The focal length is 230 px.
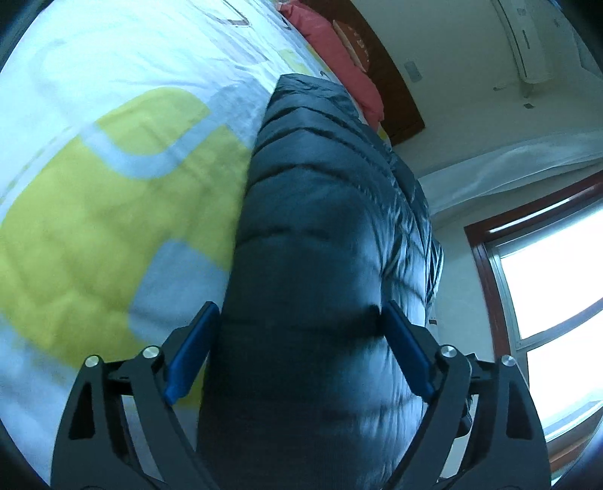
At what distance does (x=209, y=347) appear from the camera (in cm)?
9.4

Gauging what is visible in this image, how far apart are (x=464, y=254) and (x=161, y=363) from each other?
3.680 feet

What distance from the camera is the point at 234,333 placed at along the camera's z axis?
0.313ft

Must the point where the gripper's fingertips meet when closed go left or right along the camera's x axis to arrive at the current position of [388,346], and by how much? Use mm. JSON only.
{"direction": "right", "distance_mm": 46}

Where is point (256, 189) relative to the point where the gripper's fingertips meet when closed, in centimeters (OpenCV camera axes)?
(-2.7, -7.0, 0.9)

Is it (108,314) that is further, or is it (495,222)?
(495,222)

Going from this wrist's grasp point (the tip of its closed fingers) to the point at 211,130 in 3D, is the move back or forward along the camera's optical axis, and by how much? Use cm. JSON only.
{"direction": "forward", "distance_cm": 3.4}

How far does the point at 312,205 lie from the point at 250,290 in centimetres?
5.3

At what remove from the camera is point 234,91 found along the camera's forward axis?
20.5 cm

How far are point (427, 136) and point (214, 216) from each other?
6.334 ft

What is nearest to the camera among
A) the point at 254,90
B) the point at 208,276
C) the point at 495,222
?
the point at 208,276

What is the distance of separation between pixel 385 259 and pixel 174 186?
5.40 inches

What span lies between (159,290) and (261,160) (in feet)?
0.353

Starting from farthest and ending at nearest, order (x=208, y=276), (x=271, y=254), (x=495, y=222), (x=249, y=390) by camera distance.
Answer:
1. (x=495, y=222)
2. (x=208, y=276)
3. (x=271, y=254)
4. (x=249, y=390)

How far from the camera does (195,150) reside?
14.7cm

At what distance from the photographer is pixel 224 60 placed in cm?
20.5

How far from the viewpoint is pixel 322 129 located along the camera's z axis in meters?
0.161

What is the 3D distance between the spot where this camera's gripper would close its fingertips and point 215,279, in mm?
55

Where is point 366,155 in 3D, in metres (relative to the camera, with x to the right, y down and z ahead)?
(0.053, -0.072, 0.170)

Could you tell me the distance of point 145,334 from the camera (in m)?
0.089

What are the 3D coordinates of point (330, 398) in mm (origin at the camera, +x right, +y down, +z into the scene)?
(12, 62, 79)

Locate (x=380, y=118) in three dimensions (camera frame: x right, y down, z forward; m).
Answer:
(0.455, -0.725, 1.132)

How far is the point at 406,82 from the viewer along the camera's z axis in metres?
1.290

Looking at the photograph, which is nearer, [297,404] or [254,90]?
[297,404]

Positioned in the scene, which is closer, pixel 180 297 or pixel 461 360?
pixel 461 360

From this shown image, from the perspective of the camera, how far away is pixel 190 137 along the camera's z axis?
145 millimetres

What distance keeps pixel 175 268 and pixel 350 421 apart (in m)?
0.116
